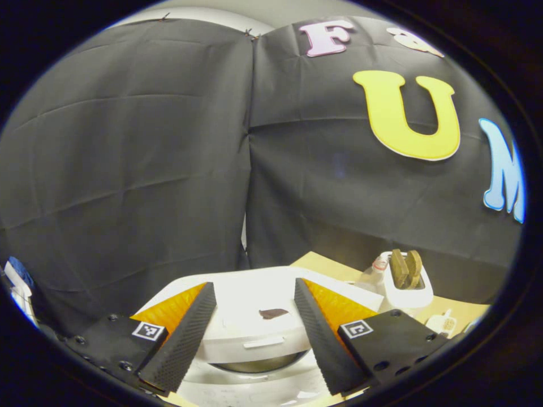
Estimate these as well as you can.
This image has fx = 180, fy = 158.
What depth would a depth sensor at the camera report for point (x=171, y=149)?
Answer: 456 mm
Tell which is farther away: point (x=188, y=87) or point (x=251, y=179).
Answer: Point (x=251, y=179)
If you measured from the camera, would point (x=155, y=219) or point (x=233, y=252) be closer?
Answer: Point (x=155, y=219)
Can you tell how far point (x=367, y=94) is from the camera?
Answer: 341 mm
